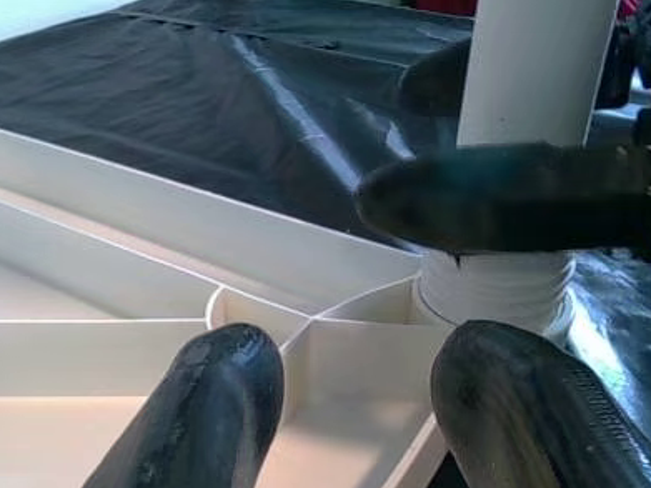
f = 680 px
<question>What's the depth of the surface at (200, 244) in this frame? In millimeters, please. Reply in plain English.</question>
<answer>The surface at (200, 244) appears at a camera distance of 283 millimeters.</answer>
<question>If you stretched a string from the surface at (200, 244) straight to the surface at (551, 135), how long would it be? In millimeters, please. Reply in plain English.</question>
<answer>Between the surface at (200, 244) and the surface at (551, 135), the distance is 151 millimeters.</answer>
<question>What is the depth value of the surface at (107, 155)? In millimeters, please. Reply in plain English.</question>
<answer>The camera sees the surface at (107, 155) at a depth of 385 millimeters.</answer>
